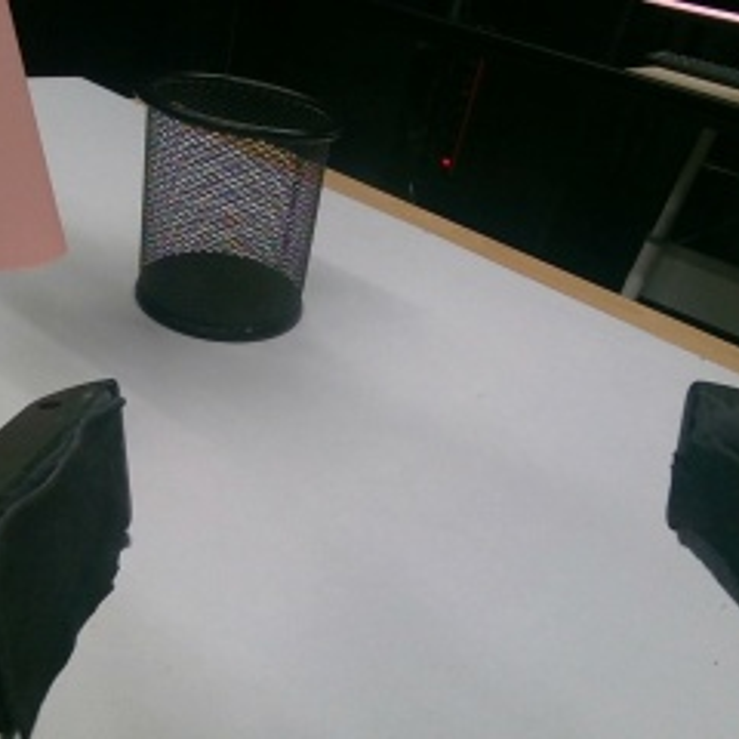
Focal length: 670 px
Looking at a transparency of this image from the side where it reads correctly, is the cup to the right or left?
Left
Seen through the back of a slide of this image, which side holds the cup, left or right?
Right
